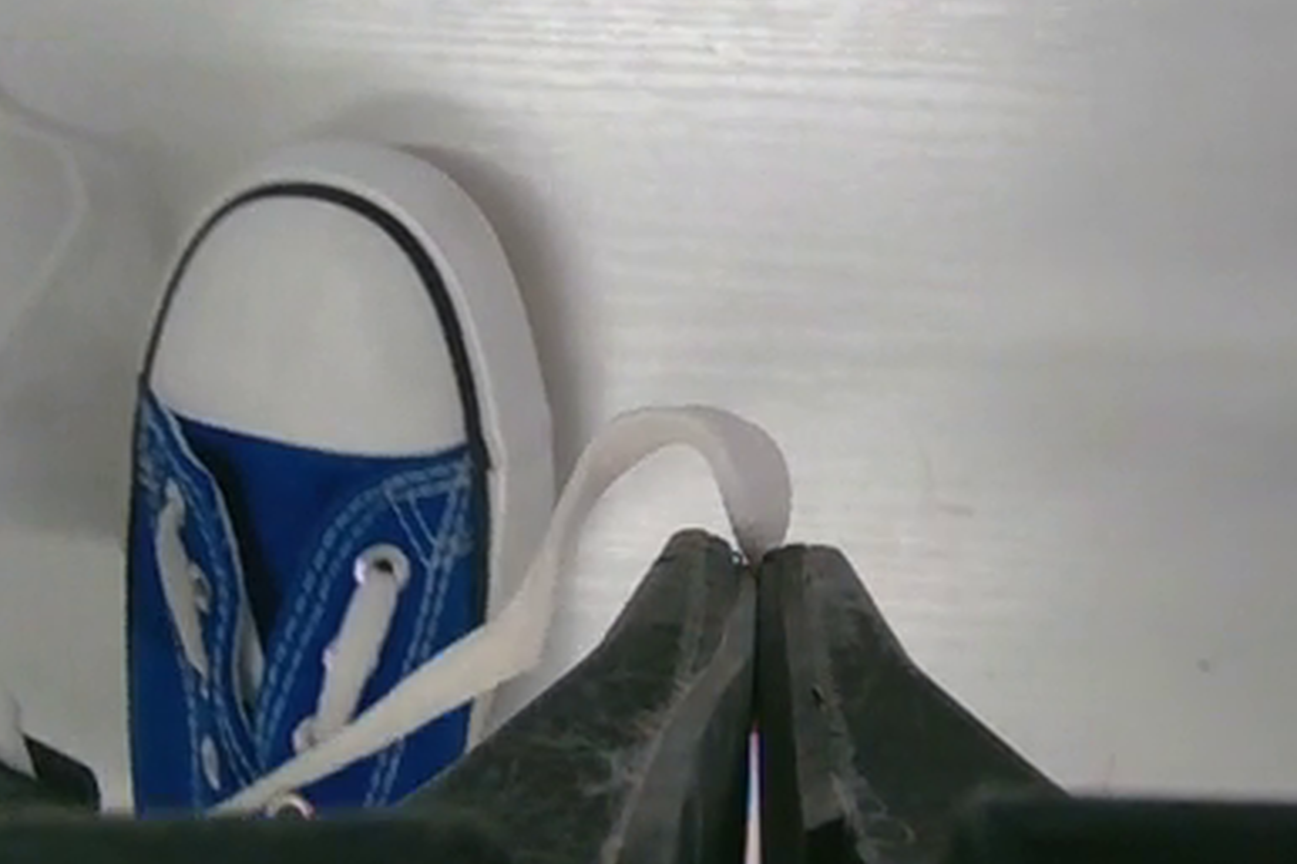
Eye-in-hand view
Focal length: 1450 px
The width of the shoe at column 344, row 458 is 82 millimeters.
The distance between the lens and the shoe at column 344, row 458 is 273 millimeters.
